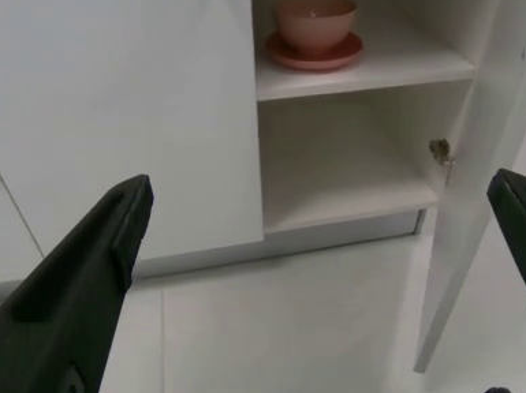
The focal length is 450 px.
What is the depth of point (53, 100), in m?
0.59
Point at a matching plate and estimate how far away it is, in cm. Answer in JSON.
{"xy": [314, 56], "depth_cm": 71.5}
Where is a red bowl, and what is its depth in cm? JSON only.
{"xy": [314, 21], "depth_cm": 68.7}
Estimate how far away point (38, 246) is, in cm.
73.2
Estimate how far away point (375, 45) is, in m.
0.78
